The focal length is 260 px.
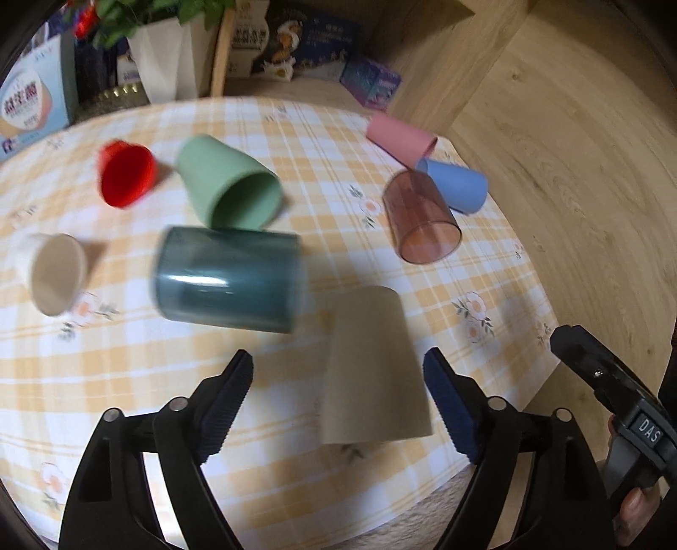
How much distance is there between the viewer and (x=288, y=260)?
0.148 m

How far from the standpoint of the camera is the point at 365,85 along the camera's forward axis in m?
0.509

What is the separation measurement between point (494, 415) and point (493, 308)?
0.929 feet

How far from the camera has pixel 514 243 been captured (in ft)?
1.366

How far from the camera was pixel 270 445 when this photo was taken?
0.151 m

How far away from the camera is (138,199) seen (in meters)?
0.200

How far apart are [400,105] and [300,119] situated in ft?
1.000

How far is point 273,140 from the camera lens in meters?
0.312

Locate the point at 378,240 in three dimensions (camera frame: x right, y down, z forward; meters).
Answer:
(0.045, -0.045, 0.279)

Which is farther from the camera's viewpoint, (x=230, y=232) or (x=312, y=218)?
(x=312, y=218)

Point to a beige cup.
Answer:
(372, 368)

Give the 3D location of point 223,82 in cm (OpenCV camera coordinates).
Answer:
(-18.7, -32.9, 30.7)

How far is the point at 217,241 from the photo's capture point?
0.467 ft

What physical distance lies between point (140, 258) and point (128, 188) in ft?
0.298

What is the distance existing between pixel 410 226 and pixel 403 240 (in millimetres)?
17

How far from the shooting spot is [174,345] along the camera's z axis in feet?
0.525

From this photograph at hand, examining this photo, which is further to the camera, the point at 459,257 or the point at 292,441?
the point at 459,257

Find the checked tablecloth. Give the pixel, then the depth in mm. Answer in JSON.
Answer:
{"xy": [296, 478], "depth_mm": 143}

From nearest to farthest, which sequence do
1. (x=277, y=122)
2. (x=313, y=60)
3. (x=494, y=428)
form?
(x=494, y=428)
(x=277, y=122)
(x=313, y=60)
